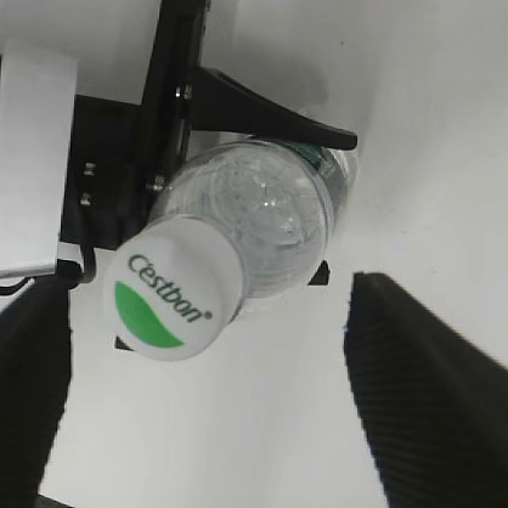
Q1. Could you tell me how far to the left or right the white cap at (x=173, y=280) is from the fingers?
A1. left 0.9 cm

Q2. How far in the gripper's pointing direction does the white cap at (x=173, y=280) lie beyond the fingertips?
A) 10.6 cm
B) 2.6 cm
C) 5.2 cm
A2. B

